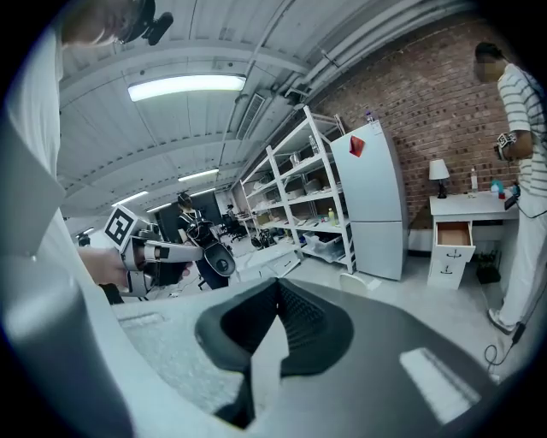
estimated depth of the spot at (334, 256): 1543 millimetres
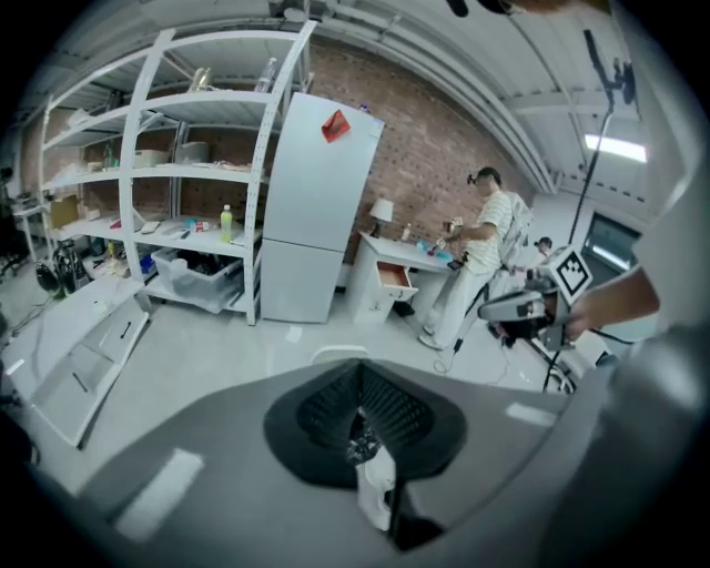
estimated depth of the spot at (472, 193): 1850 millimetres
